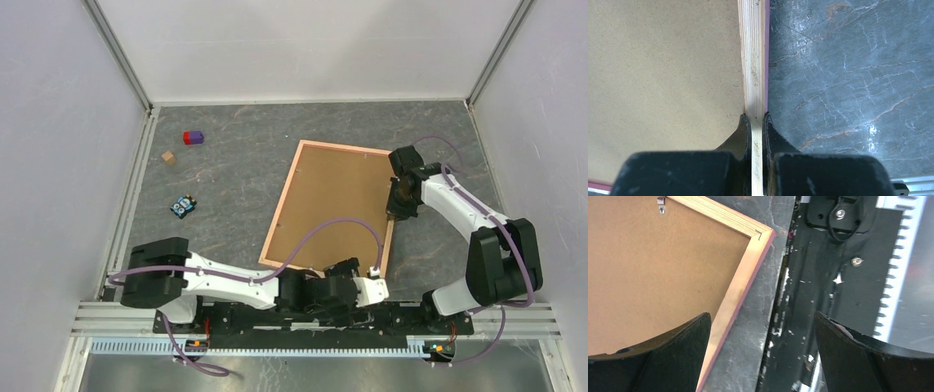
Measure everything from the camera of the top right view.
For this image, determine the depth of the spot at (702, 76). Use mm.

That's 186 millimetres.

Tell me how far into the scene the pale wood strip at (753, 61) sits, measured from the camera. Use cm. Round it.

Around 14 centimetres.

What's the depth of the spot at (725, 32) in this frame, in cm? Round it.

Approximately 16 centimetres.

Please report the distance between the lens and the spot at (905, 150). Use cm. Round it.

Maybe 24 centimetres.

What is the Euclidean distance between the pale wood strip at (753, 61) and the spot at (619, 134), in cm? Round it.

It's about 23 centimetres.

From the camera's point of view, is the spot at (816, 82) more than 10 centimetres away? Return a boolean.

true

